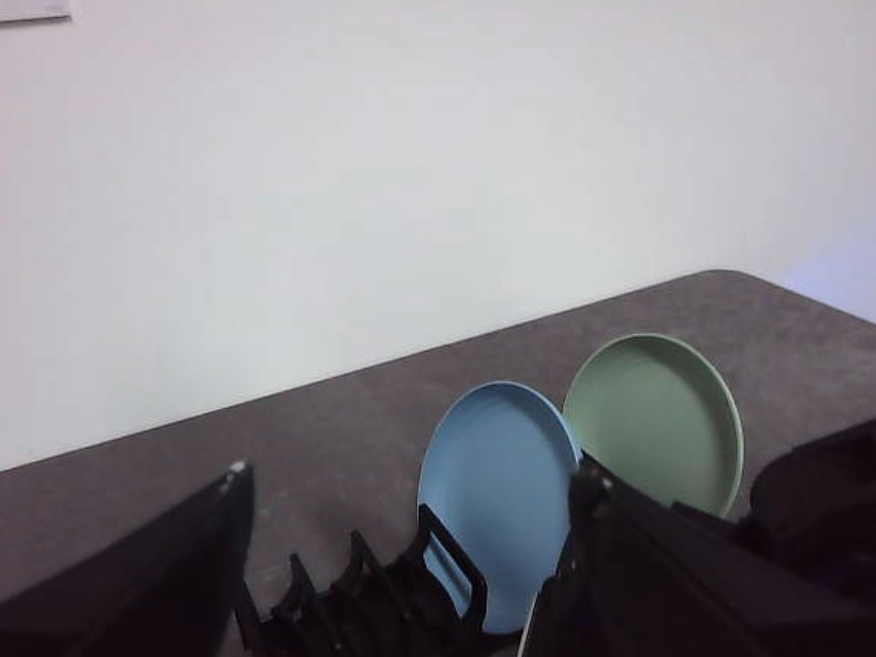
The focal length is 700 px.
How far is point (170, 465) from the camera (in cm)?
81.1
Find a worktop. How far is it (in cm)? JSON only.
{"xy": [327, 437], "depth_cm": 84.2}
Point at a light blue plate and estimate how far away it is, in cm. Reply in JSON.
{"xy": [494, 499], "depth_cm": 60.4}
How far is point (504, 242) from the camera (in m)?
1.002
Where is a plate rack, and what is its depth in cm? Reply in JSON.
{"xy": [357, 637], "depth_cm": 56.4}
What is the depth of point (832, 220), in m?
1.295
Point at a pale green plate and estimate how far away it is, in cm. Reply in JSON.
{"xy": [656, 420], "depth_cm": 64.1}
